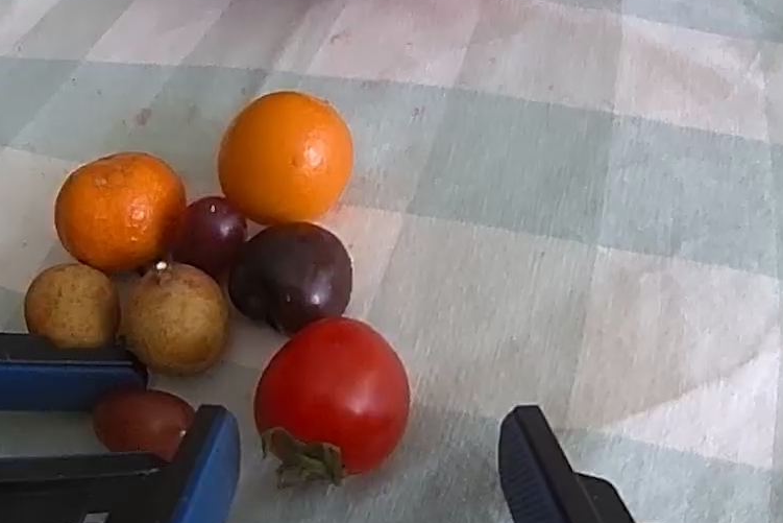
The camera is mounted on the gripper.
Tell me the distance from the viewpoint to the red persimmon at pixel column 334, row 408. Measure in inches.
around 4.7in
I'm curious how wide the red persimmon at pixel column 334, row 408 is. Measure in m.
around 0.032m
